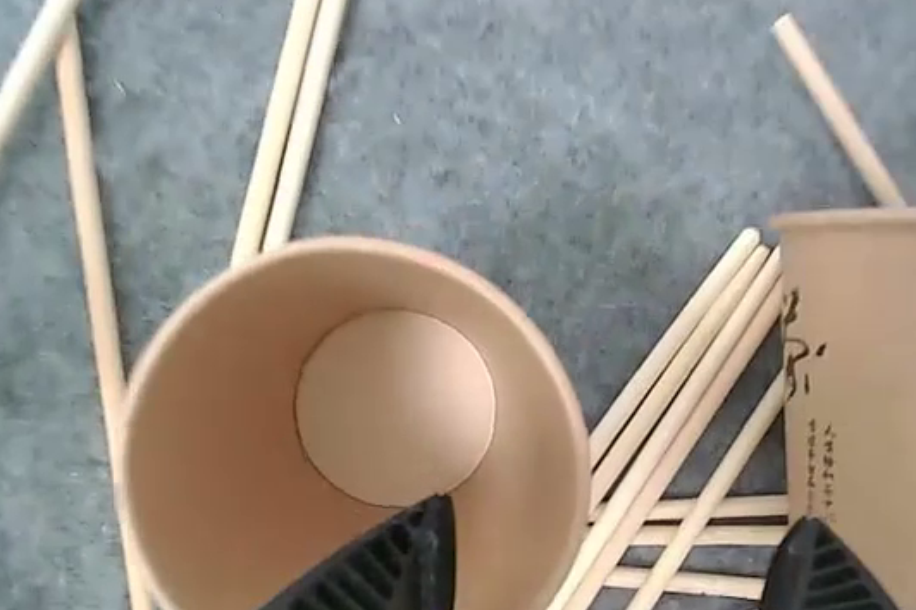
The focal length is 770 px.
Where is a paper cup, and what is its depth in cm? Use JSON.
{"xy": [340, 381], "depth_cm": 20.5}
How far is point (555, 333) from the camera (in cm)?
21.2
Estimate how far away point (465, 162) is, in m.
0.206
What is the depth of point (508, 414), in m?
0.195
